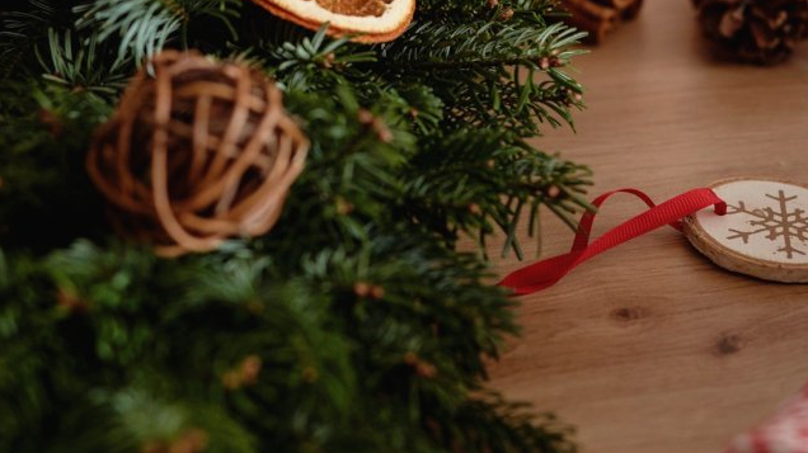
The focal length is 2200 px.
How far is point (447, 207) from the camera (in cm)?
60.4
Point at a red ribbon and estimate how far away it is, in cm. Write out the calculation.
Pixel: (614, 235)
Edge pixels: (502, 284), (710, 188)
Span in pixels = √((710 − 502)² + (284 − 188)²) = 229 px
Real span ≈ 6.7 cm
Depth = focal length × real span ÷ span in pixels = 2200 × 6.7 ÷ 229 = 64.4 cm
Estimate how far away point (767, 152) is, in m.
0.700
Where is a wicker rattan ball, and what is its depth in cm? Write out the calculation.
Pixel: (195, 155)
Edge pixels: (104, 193), (289, 116)
Span in pixels = √((289 − 104)² + (193 − 116)²) = 200 px
Real span ≈ 5.1 cm
Depth = focal length × real span ÷ span in pixels = 2200 × 5.1 ÷ 200 = 56.1 cm
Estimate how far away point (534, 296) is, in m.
0.631
